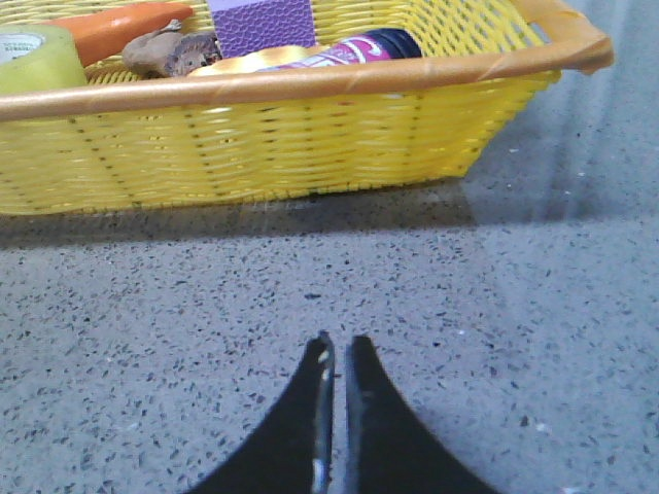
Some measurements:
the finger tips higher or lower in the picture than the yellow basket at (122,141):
lower
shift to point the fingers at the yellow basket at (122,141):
left by 0.08 m, then up by 0.04 m
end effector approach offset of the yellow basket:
0.09 m
